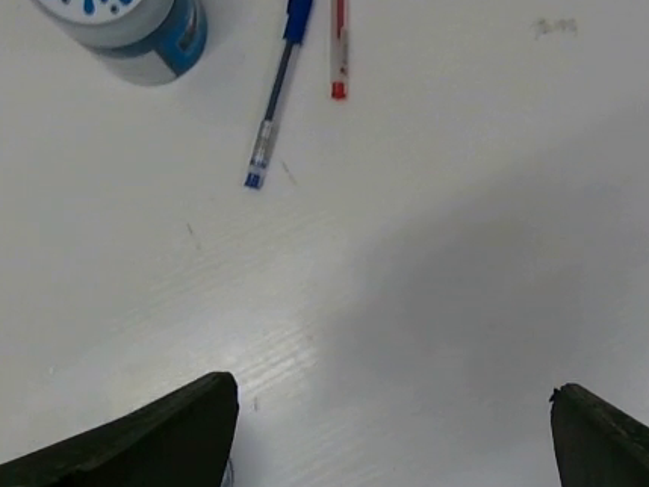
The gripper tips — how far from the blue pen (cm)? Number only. 26.0
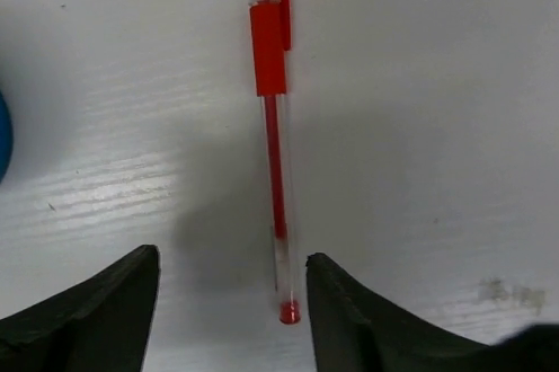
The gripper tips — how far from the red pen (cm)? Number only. 8.4
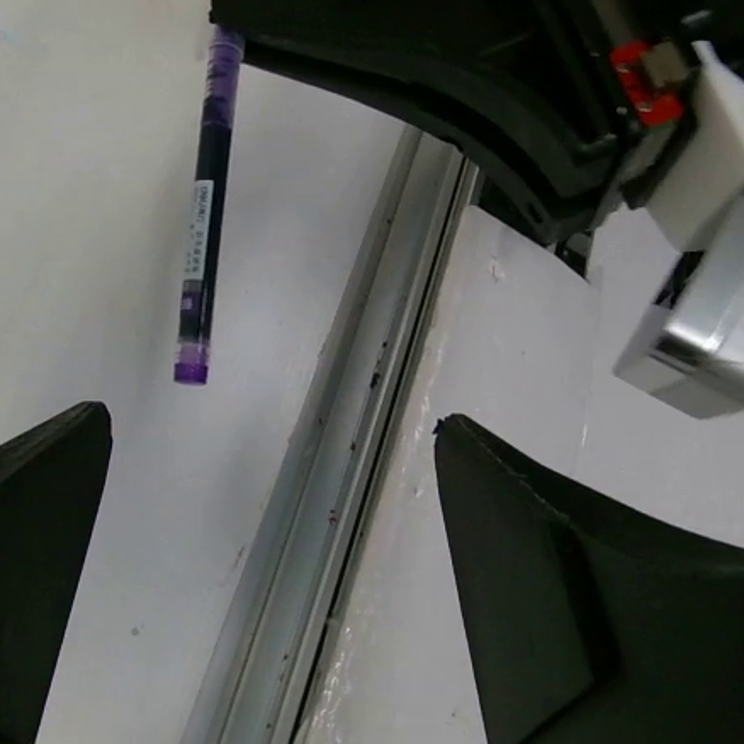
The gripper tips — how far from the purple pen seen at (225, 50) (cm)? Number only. 11.9
